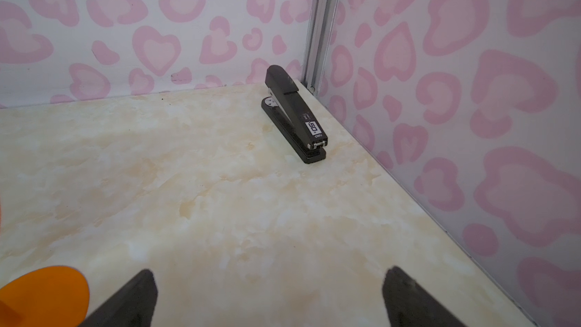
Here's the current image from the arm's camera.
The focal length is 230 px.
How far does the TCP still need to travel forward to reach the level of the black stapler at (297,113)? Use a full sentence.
Looking down the gripper's axis, the fingertips are behind the black stapler at (297,113) by 0.22 metres.
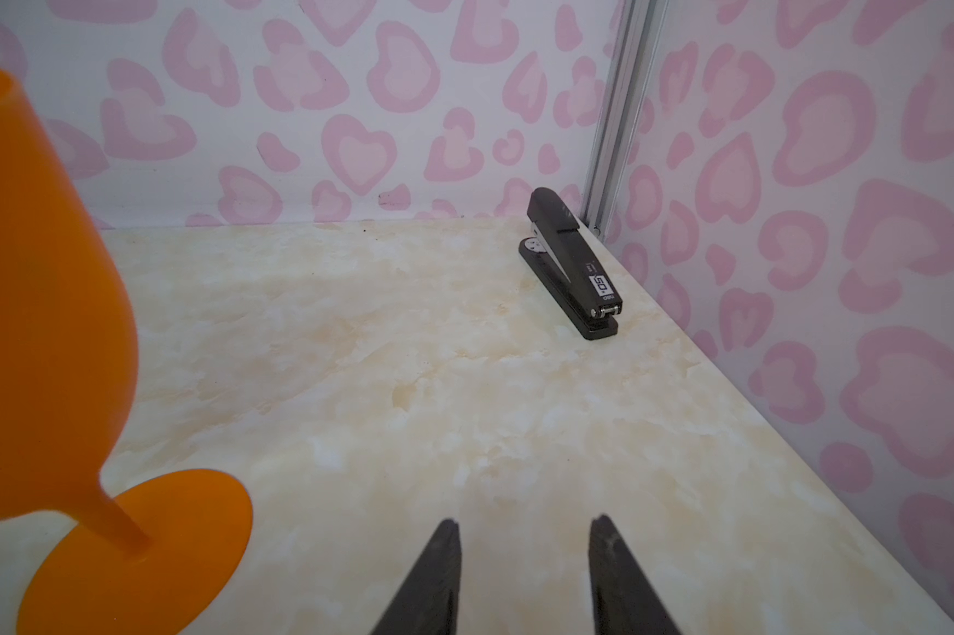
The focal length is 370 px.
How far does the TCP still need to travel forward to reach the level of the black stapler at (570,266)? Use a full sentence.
Looking down the gripper's axis, the fingertips are behind the black stapler at (570,266) by 0.24 metres.
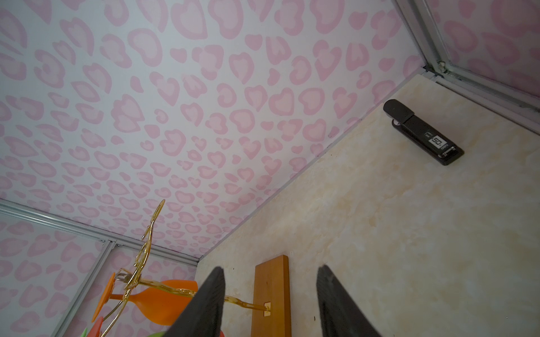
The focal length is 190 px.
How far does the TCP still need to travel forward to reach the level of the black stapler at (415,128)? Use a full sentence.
Looking down the gripper's axis, the fingertips are behind the black stapler at (415,128) by 0.27 metres.
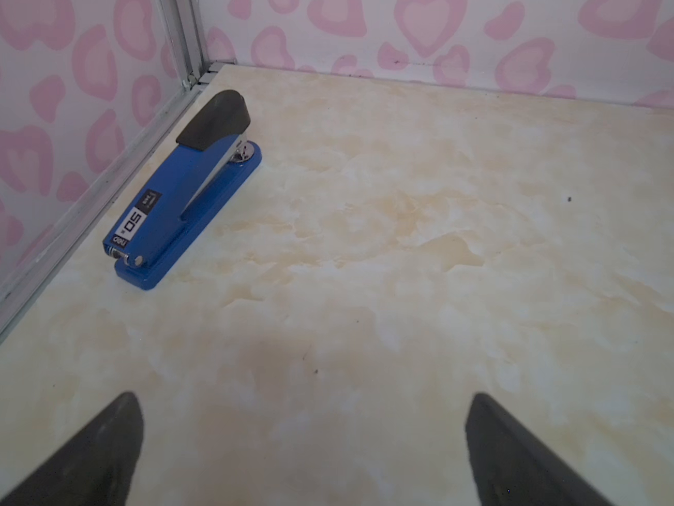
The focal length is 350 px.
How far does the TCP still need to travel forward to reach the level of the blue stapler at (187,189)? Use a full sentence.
Looking down the gripper's axis, the fingertips are behind the blue stapler at (187,189) by 0.16 metres.
